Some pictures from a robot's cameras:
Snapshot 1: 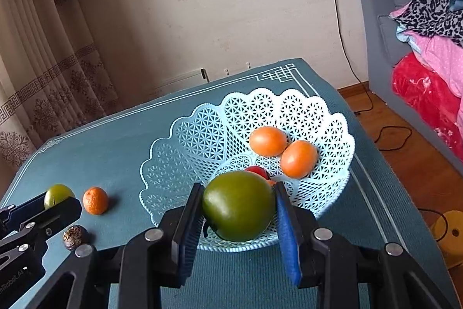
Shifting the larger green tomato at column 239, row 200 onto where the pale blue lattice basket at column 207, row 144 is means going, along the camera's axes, 4.1 cm to the left, 1.1 cm up and 21.0 cm forward.
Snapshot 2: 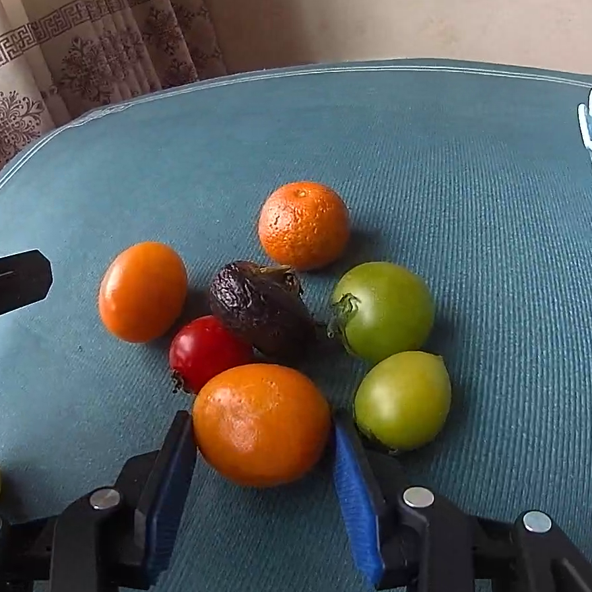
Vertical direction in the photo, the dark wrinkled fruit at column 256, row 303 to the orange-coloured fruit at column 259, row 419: down.
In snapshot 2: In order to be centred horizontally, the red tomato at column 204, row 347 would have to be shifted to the right.
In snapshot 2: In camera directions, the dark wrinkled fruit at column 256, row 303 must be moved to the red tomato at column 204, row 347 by 1.7 cm to the left, 1.4 cm down and 0.7 cm forward.
